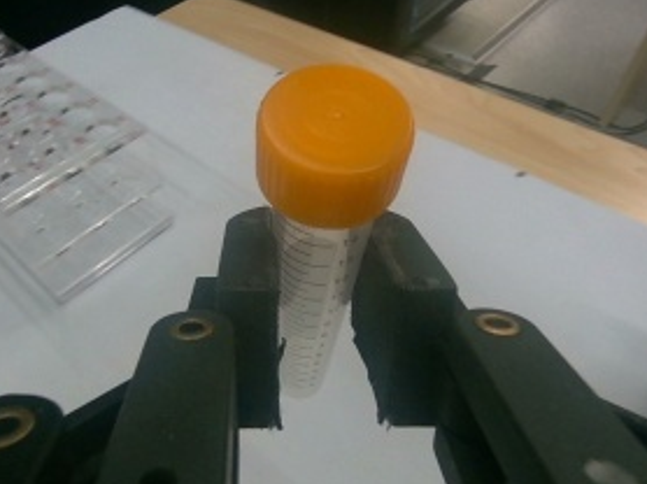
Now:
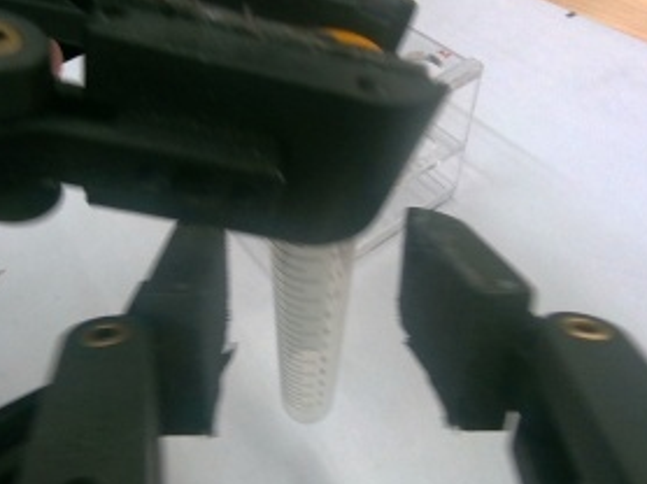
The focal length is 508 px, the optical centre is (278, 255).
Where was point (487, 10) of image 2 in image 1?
[218, 73]
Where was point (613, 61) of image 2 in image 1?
hidden
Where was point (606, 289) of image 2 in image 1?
hidden
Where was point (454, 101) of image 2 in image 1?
[184, 148]
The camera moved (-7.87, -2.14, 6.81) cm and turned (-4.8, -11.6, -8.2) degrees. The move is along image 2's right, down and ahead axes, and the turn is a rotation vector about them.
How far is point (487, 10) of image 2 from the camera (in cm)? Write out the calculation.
In image 1: (218, 73)
Lens distortion: small
With the camera's turn undone = (218, 73) rotated by (4.8, 11.6, 8.2) degrees = (351, 23)
Parallax in x = 351 − 487 = -136 px
Pixels from centre = 351 − 278 = 73 px
Depth = (focal length × move right − pixels from centre × move ahead) / parallax = (508 × (-7.87) − 73 × 6.81) / (-136) = (-3997.96 − 497.13) / (-136) = -4495.09 / (-136) = 33.1 cm
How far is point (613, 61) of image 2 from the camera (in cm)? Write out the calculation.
In image 1: hidden, so can't triangulate
Depth ≈ 28.4 cm
